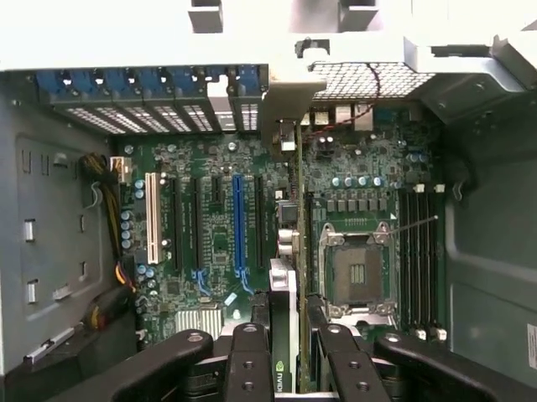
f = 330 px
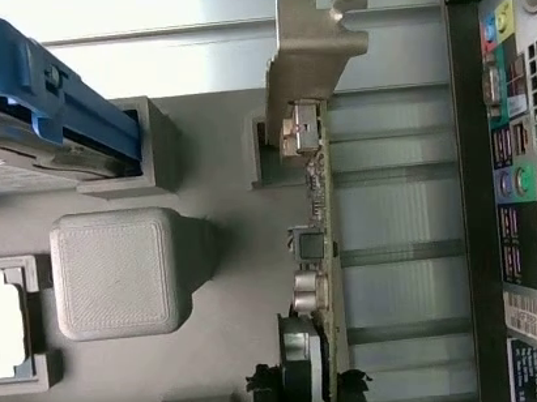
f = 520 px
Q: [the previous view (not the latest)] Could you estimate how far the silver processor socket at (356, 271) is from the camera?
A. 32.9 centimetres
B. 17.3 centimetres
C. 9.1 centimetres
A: A. 32.9 centimetres
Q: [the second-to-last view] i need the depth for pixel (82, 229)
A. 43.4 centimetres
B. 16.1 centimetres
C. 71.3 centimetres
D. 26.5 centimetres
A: D. 26.5 centimetres
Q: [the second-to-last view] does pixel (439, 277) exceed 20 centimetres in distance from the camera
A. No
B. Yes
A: B. Yes
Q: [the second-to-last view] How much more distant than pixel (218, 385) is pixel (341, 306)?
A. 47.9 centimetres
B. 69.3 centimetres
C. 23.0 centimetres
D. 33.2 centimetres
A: C. 23.0 centimetres
